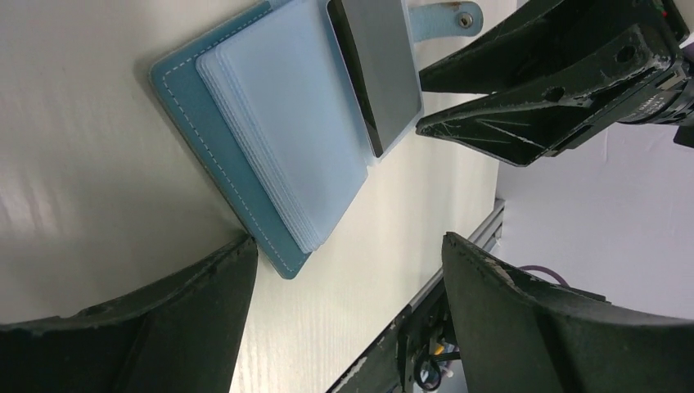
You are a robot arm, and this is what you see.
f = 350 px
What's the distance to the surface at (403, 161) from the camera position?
Approx. 263mm
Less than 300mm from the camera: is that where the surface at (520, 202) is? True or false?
False
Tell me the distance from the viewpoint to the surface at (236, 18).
Approx. 124mm
